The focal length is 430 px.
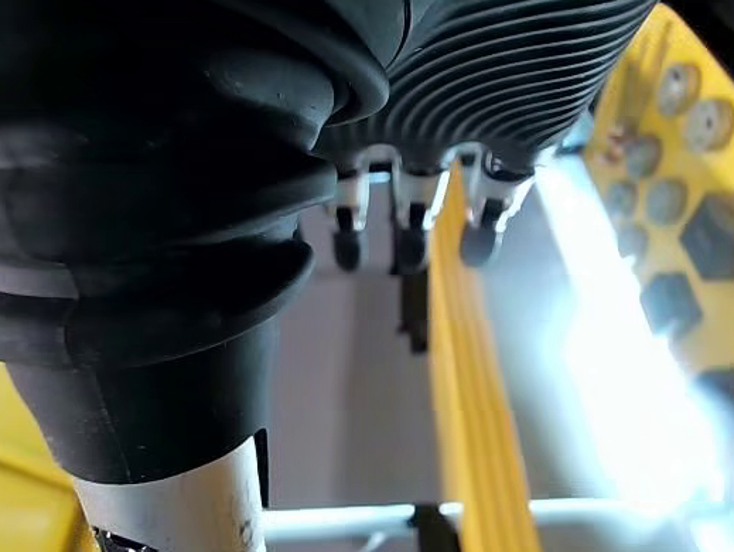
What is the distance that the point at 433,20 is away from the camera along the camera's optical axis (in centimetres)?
6.8

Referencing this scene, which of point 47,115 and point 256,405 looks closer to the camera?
point 47,115

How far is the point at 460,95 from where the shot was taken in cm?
8.8

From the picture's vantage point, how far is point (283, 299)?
66 millimetres

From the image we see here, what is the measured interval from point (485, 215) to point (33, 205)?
0.14 metres

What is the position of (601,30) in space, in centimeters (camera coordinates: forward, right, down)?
(7.6, 3.9, -4.0)

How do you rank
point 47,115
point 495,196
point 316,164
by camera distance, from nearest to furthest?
point 47,115, point 316,164, point 495,196

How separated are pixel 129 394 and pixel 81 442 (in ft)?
0.04

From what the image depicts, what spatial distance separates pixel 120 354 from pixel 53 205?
2.0cm

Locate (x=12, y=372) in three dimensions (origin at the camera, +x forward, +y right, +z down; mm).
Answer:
(60, -52, 14)

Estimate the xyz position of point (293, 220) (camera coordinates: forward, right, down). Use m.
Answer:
(0.070, -0.012, -0.009)

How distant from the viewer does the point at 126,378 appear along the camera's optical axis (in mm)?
60

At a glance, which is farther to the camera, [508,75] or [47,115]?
[508,75]

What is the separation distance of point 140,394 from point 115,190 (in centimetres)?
3.1

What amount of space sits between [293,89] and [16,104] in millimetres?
30

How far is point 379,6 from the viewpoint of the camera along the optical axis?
0.182 feet

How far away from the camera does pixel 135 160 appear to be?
0.05 m

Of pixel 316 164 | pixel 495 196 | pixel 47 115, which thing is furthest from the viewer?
pixel 495 196

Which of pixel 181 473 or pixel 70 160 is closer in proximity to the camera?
pixel 70 160

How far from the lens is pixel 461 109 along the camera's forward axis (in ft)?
0.30

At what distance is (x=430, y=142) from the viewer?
0.10 meters

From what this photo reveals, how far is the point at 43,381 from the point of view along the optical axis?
59 mm
